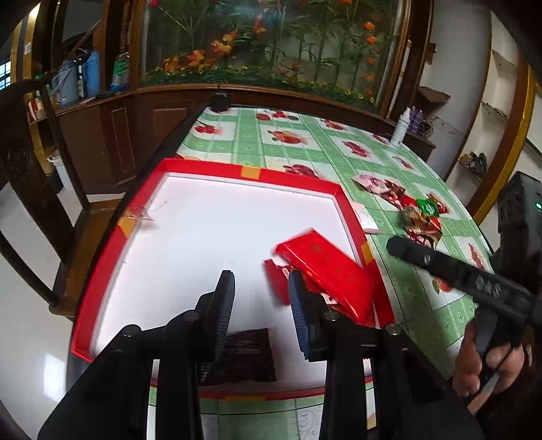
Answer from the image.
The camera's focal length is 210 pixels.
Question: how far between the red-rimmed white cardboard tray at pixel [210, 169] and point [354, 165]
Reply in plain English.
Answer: They're about 324 mm apart.

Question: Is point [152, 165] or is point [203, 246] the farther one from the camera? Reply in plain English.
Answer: I'd go with point [152, 165].

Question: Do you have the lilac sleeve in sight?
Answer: nope

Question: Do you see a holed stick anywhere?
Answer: nope

